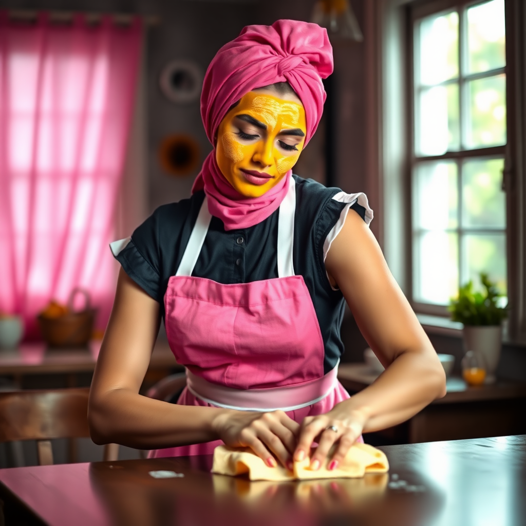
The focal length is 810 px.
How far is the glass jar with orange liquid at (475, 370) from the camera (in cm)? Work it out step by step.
Endpoints: (473, 350), (473, 385)
Actual size ≈ 12.2 cm
Apparent size = 385 - 350 = 35 px
Depth = focal length × actual size / apparent size = 810 × 12.2 / 35 = 282.3 cm
